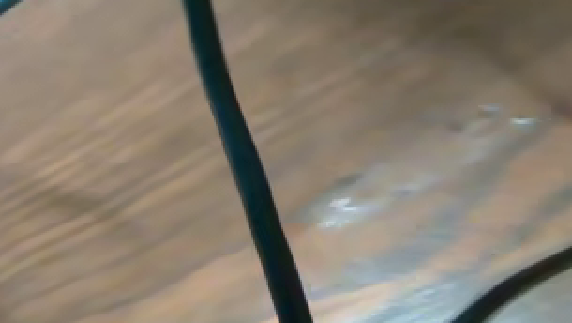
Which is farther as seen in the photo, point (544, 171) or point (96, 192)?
point (96, 192)

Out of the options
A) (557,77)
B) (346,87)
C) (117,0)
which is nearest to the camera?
(557,77)

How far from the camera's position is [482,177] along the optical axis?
8.10 inches

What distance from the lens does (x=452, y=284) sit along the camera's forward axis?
0.209 meters

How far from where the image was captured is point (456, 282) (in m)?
0.209

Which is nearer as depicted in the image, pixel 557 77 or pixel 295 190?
pixel 557 77

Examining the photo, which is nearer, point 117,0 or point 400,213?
point 400,213

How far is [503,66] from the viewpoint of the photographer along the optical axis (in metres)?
0.203

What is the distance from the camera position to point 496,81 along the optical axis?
0.204 metres

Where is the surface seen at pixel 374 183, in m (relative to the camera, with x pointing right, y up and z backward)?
(0.032, -0.008, -0.218)

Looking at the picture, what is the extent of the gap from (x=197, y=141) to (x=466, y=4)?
111 millimetres

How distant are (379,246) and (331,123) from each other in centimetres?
4.8

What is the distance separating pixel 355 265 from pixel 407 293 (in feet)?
0.071

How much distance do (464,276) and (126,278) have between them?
0.134m

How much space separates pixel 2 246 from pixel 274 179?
127 mm

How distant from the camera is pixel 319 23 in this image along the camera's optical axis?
22.4cm

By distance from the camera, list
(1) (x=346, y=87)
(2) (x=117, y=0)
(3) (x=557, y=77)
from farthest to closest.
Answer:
(2) (x=117, y=0)
(1) (x=346, y=87)
(3) (x=557, y=77)

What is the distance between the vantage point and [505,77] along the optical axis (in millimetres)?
203

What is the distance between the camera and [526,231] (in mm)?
201

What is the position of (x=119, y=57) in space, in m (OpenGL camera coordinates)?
(-0.065, 0.041, -0.249)

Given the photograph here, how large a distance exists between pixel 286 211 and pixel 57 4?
12.7 cm

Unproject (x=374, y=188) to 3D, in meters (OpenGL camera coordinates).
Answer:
(0.032, -0.010, -0.218)

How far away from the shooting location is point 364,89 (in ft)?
0.717
